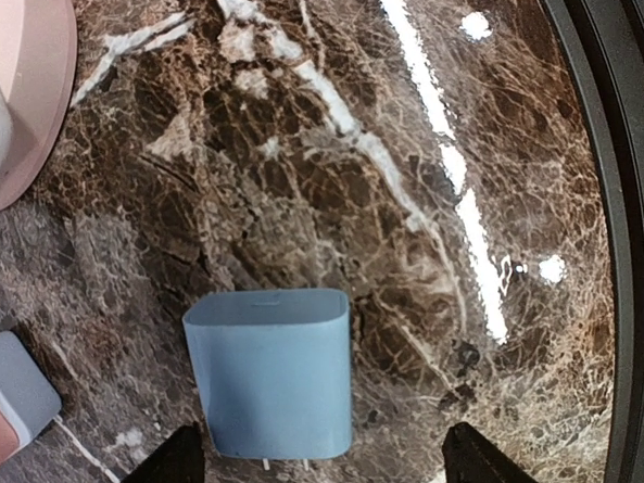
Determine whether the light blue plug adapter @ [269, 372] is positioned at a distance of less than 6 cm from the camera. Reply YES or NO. NO.
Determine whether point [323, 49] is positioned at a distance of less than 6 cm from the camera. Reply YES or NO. NO.
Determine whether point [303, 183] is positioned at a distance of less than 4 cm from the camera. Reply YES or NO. NO.
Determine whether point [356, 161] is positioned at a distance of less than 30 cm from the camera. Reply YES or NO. YES.
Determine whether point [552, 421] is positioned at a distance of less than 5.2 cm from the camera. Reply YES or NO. NO.
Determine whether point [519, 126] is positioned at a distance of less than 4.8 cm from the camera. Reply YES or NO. NO.
